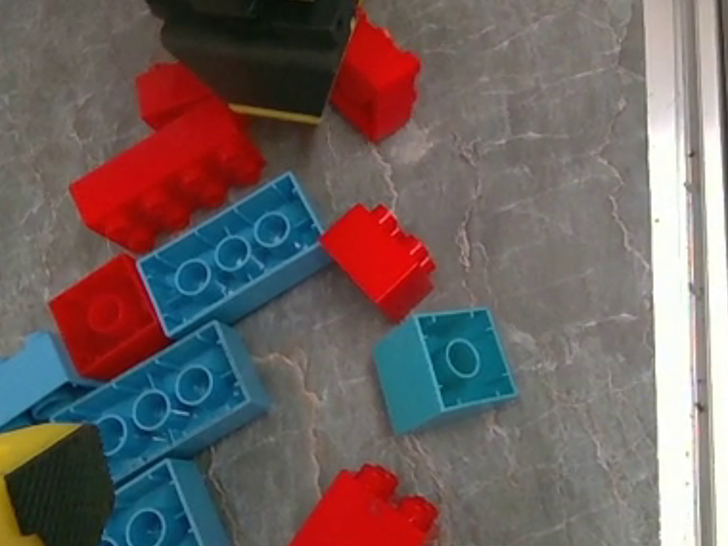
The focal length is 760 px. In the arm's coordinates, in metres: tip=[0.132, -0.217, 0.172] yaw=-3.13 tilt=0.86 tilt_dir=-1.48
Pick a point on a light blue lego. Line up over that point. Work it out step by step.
Light blue lego: pixel (443, 366)
Where the gripper would land: (529, 489)
Offset right in the image ≈ -0.025 m
Offset up in the image ≈ 0.036 m
Image right, in the arm's axes = (cos(yaw), sin(yaw)) = (cos(-3.13), sin(-3.13)) = (-1.000, -0.012)
Image up, in the arm's axes = (-sin(yaw), cos(yaw)) = (0.012, -1.000)
Move = offset right · image right + offset up · image up = -0.025 · (-1.000, -0.012) + 0.036 · (0.012, -1.000) = (0.025, -0.036) m
New position = tip + move = (0.132, -0.217) + (0.025, -0.036) = (0.157, -0.253) m
Distance to move = √(0.025² + (-0.036)²) = 0.044 m
Lined up before moving (within 0.02 m)? 0.044 ≥ 0.02, so no
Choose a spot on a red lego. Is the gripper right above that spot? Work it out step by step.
Red lego: pixel (363, 539)
Where the gripper would land: (529, 489)
Offset right in the image ≈ -0.047 m
Offset up in the image ≈ -0.013 m
Image right, in the arm's axes = (cos(yaw), sin(yaw)) = (cos(-3.13), sin(-3.13)) = (-1.000, -0.012)
Image up, in the arm's axes = (-sin(yaw), cos(yaw)) = (0.012, -1.000)
Move = offset right · image right + offset up · image up = -0.047 · (-1.000, -0.012) + (-0.013) · (0.012, -1.000) = (0.047, 0.014) m
New position = tip + move = (0.132, -0.217) + (0.047, 0.014) = (0.179, -0.203) m
Distance to move = √(0.047² + 0.014²) = 0.049 m
Lined up (within 0.02 m)? 0.049 ≥ 0.02, so no
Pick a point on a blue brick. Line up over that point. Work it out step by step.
Blue brick: pixel (255, 248)
Where the gripper would land: (529, 489)
Offset right in the image ≈ -0.093 m
Offset up in the image ≈ 0.081 m
Image right, in the arm's axes = (cos(yaw), sin(yaw)) = (cos(-3.13), sin(-3.13)) = (-1.000, -0.012)
Image up, in the arm's axes = (-sin(yaw), cos(yaw)) = (0.012, -1.000)
Move = offset right · image right + offset up · image up = -0.093 · (-1.000, -0.012) + 0.081 · (0.012, -1.000) = (0.094, -0.080) m
New position = tip + move = (0.132, -0.217) + (0.094, -0.080) = (0.226, -0.297) m
Distance to move = √(0.094² + (-0.080)²) = 0.123 m
Lined up before moving (within 0.02 m)? 0.123 ≥ 0.02, so no
